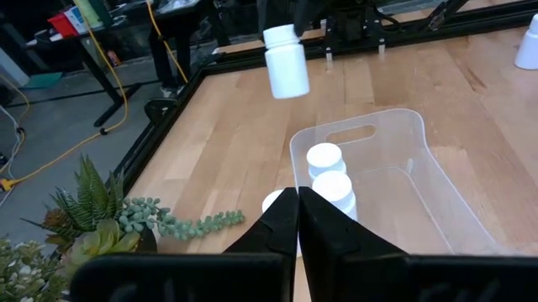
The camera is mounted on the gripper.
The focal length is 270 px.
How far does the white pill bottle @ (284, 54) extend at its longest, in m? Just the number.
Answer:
0.071
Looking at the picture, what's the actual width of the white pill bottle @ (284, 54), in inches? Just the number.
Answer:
1.6
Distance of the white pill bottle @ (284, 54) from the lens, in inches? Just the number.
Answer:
10.8
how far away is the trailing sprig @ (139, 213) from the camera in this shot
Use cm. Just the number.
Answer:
29.9
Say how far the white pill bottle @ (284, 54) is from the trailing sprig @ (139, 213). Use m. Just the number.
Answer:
0.232
